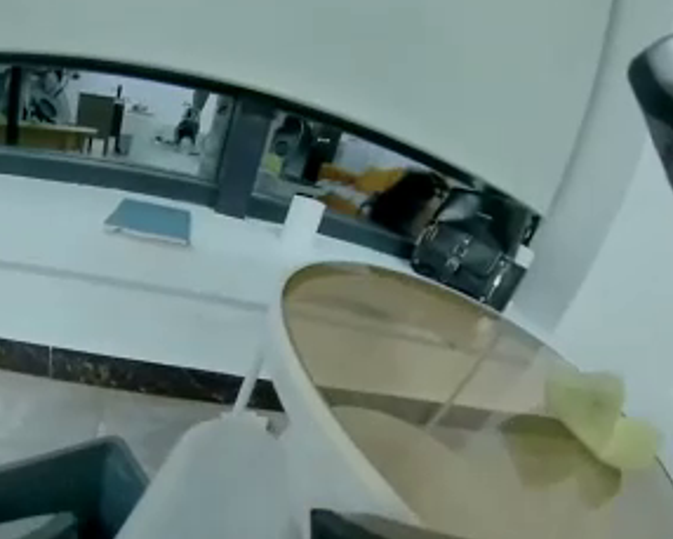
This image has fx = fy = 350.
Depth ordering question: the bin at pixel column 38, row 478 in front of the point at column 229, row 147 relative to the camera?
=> Yes.
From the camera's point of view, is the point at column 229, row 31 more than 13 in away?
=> Yes.
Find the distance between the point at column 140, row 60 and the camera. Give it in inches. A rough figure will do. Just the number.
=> 24
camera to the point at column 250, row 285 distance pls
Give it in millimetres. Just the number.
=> 669
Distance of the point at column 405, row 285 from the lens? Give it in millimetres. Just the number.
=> 659
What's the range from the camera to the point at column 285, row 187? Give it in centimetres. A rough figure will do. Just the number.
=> 123
